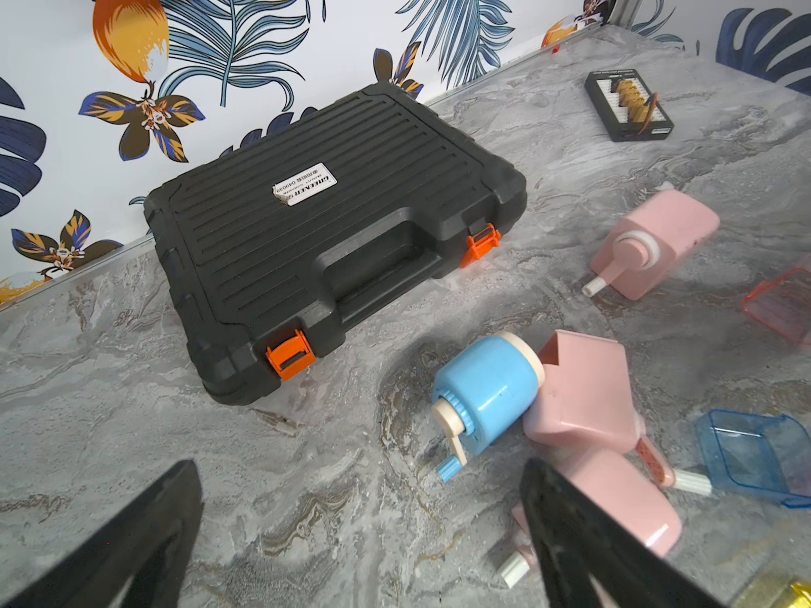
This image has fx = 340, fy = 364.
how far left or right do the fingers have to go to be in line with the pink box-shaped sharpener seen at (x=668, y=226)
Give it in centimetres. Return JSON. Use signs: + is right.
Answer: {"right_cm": 26.5}
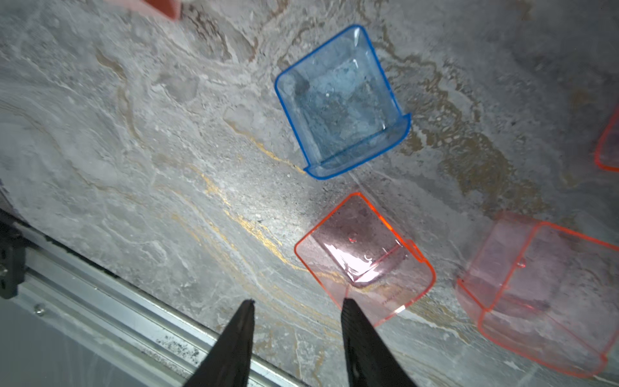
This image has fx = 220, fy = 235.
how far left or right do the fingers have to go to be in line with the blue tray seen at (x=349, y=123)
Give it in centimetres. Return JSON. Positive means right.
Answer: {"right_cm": 2.9}
